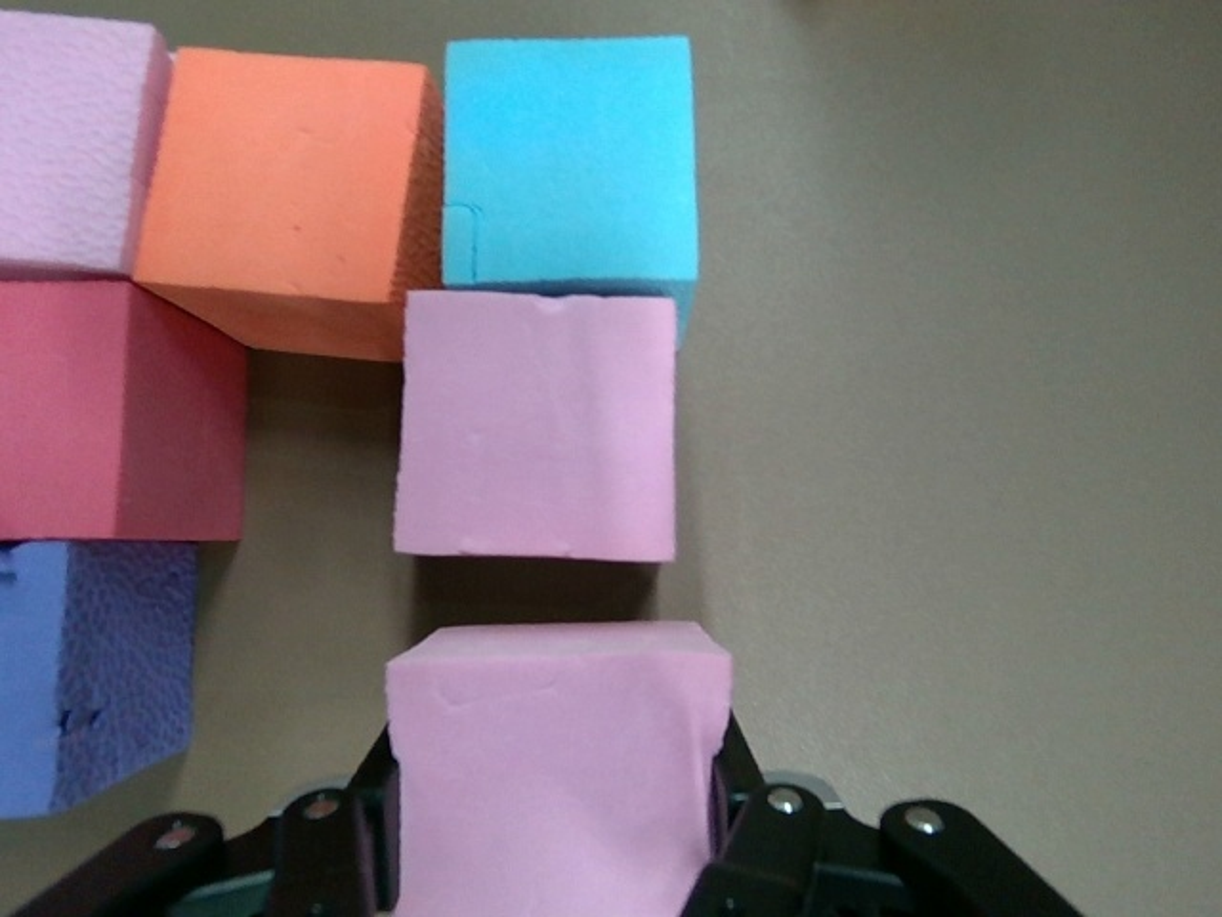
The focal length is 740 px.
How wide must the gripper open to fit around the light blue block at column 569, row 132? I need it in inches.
2.3
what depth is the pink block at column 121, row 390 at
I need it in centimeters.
16.4
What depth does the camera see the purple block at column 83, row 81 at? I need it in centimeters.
16.8
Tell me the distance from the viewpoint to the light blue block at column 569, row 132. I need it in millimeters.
173
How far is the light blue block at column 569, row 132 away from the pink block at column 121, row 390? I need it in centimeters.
11.8
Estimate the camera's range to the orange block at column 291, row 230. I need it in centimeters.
17.0
